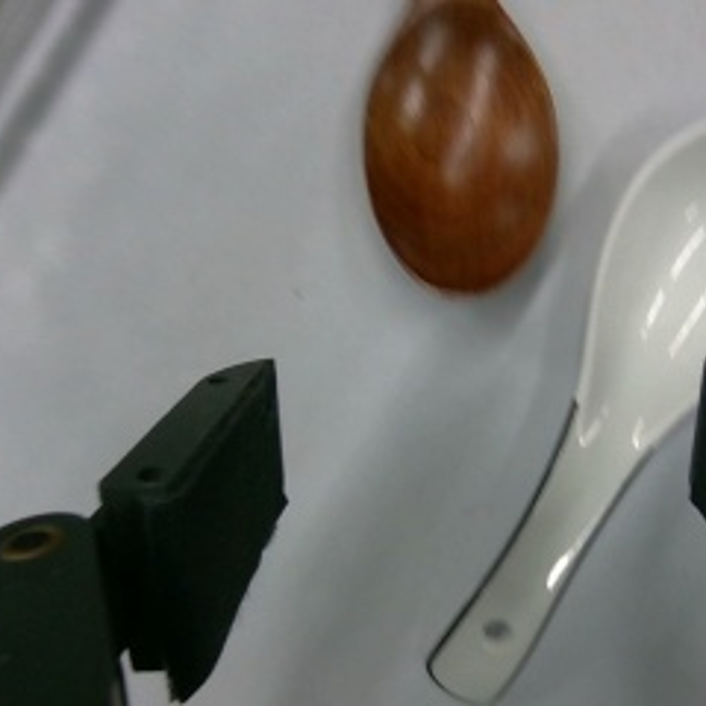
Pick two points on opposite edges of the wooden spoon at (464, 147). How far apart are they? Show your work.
Physical size: about 4.0 cm
Opposite edges: (366, 147), (557, 147)
Apparent size = 557 - 366 = 191 px
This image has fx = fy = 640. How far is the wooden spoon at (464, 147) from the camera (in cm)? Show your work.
Depth = focal length * physical size / apparent size = 640 * 4.0 / 191 = 13.4 cm
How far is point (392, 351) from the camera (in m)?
0.145
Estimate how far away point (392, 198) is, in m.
0.131
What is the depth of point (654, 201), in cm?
13.8
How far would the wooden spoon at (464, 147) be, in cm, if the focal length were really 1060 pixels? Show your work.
Depth = focal length * physical size / apparent size = 1060 * 4.0 / 191 = 22.2 cm
